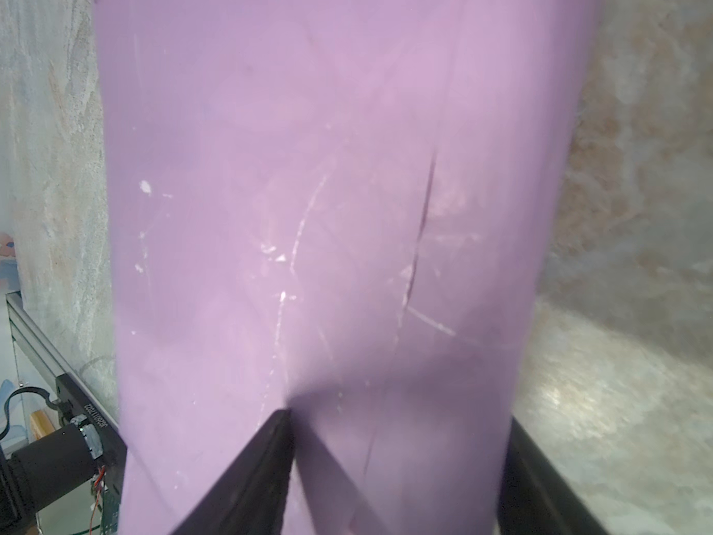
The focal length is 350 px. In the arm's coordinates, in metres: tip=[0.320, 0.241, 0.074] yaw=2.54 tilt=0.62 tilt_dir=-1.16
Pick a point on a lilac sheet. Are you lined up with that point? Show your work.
Lilac sheet: at (343, 71)
Where the gripper would land if lowered straight down: (388, 429)
Offset right in the image: about 0.006 m (measured in the arm's xy plane; from this camera angle, the point appears left of the landing spot)
Offset up in the image: about 0.080 m
Image right, in the arm's axes = (cos(yaw), sin(yaw)) = (cos(2.54), sin(2.54)) = (-0.824, 0.566)
Image up, in the arm's axes = (-sin(yaw), cos(yaw)) = (-0.566, -0.824)
Move = offset right * image right + offset up * image up = 0.006 * (-0.824, 0.566) + 0.080 * (-0.566, -0.824) = (-0.050, -0.063) m
Goal = tip + move = (0.320, 0.241) + (-0.050, -0.063) = (0.270, 0.178) m
Length of the move = sqrt((-0.050)^2 + (-0.063)^2) = 0.080 m
Lined up (within 0.02 m)? 0.080 >= 0.02, so no
